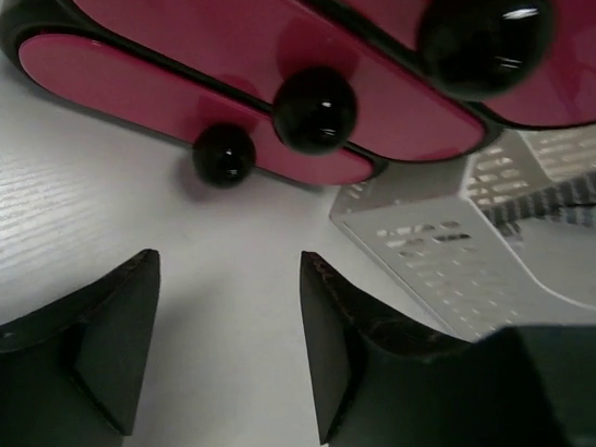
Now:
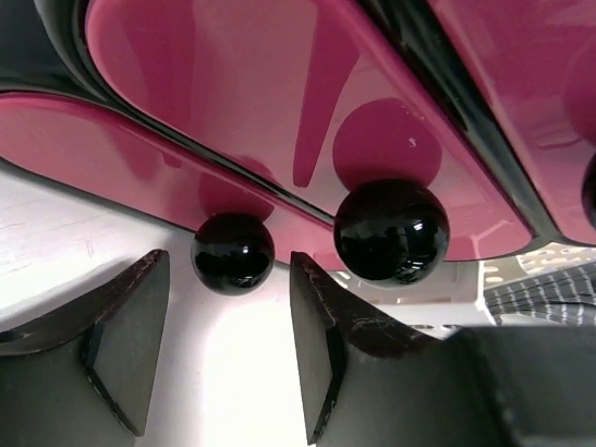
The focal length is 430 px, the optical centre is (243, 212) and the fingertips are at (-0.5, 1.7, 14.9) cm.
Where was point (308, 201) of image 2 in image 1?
[258, 97]
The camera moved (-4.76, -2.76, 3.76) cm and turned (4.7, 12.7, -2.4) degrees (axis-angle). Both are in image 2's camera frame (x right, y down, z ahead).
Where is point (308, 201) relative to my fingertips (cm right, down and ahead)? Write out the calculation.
In image 1: (258, 97)
Lens distortion: small
Corrected for the turn = (258, 97) rotated by (-4.7, -12.7, 2.4) degrees = (166, 131)
Disparity in x = 166 - 308 = -142 px
Pixels from centre = 166 - 243 = -77 px
Depth = (focal length * move right - pixels from centre * move ahead) / disparity = (430 * (-4.76) - (-77) * 3.76) / (-142) = (-2046.8 - (-289.52)) / (-142) = -1757.28 / (-142) = 12.4 cm
Right of the camera = (x - centre x) * depth / focal length = (308 - 243) * 12.4 / 430 = 1.9 cm
Down from the camera = (y - centre y) * depth / focal length = (201 - 212) * 12.4 / 430 = -0.3 cm
From the fingertips = (right, down, depth) - fingertips = (1.9, -0.3, 12.4) - (-0.5, 1.7, 14.9) = (2.4, -2.0, -2.5) cm
Would the fingertips close on that exact spot? no
